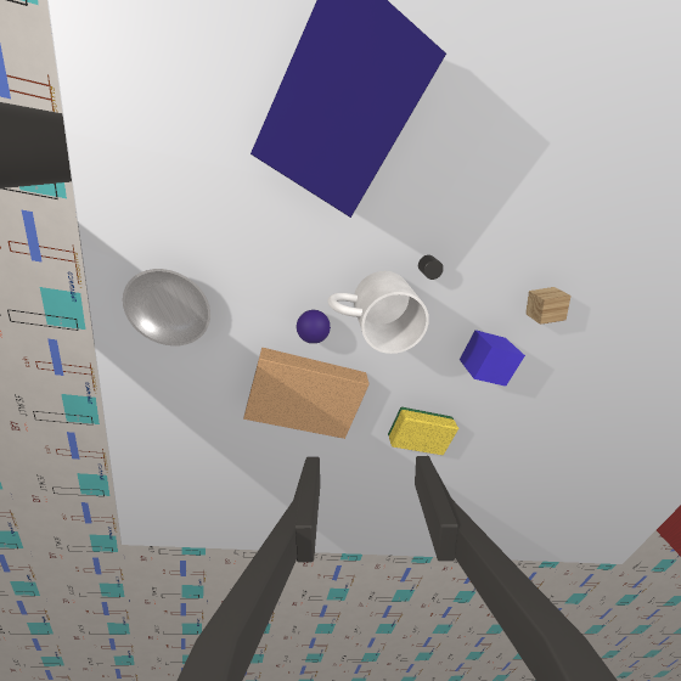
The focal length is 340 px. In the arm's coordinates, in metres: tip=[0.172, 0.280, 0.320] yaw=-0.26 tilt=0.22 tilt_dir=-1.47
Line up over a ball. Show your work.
Ball: at (313, 326)
Where the gripper would land: (328, 265)
Offset right in the image ≈ -0.022 m
Offset up in the image ≈ -0.062 m
Image right, in the arm's axes = (cos(yaw), sin(yaw)) = (cos(-0.26), sin(-0.26)) = (0.966, -0.257)
Image up, in the arm's axes = (-sin(yaw), cos(yaw)) = (0.257, 0.966)
Move = offset right · image right + offset up · image up = -0.022 · (0.966, -0.257) + (-0.062) · (0.257, 0.966) = (-0.037, -0.054) m
Target = tip + move = (0.172, 0.280) + (-0.037, -0.054) = (0.135, 0.226) m
Length of the move = √((-0.037)² + (-0.054)²) = 0.065 m
Lined up already (within 0.02 m)? 0.065 ≥ 0.02, so no
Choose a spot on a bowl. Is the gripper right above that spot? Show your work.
Bowl: at (165, 307)
Where the gripper would land: (328, 265)
Offset right in the image ≈ -0.201 m
Offset up in the image ≈ -0.044 m
Image right, in the arm's axes = (cos(yaw), sin(yaw)) = (cos(-0.26), sin(-0.26)) = (0.966, -0.257)
Image up, in the arm's axes = (-sin(yaw), cos(yaw)) = (0.257, 0.966)
Move = offset right · image right + offset up · image up = -0.201 · (0.966, -0.257) + (-0.044) · (0.257, 0.966) = (-0.205, 0.009) m
Target = tip + move = (0.172, 0.280) + (-0.205, 0.009) = (-0.033, 0.289) m
Length of the move = √((-0.205)² + 0.009²) = 0.205 m
Lined up (within 0.02 m)? 0.205 ≥ 0.02, so no
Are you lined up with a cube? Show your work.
Cube: at (490, 358)
Where the gripper would land: (328, 265)
Offset right in the image ≈ 0.202 m
Offset up in the image ≈ -0.114 m
Image right, in the arm's axes = (cos(yaw), sin(yaw)) = (cos(-0.26), sin(-0.26)) = (0.966, -0.257)
Image up, in the arm's axes = (-sin(yaw), cos(yaw)) = (0.257, 0.966)
Move = offset right · image right + offset up · image up = 0.202 · (0.966, -0.257) + (-0.114) · (0.257, 0.966) = (0.166, -0.162) m
Target = tip + move = (0.172, 0.280) + (0.166, -0.162) = (0.338, 0.118) m
Length of the move = √(0.166² + (-0.162)²) = 0.232 m
Lined up (within 0.02 m)? 0.232 ≥ 0.02, so no
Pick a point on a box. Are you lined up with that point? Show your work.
Box: at (345, 97)
Where the gripper would land: (328, 265)
Offset right in the image ≈ 0.012 m
Offset up in the image ≈ 0.154 m
Image right, in the arm's axes = (cos(yaw), sin(yaw)) = (cos(-0.26), sin(-0.26)) = (0.966, -0.257)
Image up, in the arm's axes = (-sin(yaw), cos(yaw)) = (0.257, 0.966)
Move = offset right · image right + offset up · image up = 0.012 · (0.966, -0.257) + 0.154 · (0.257, 0.966) = (0.051, 0.146) m
Target = tip + move = (0.172, 0.280) + (0.051, 0.146) = (0.223, 0.426) m
Length of the move = √(0.051² + 0.146²) = 0.155 m
Lined up (within 0.02 m)? 0.155 ≥ 0.02, so no
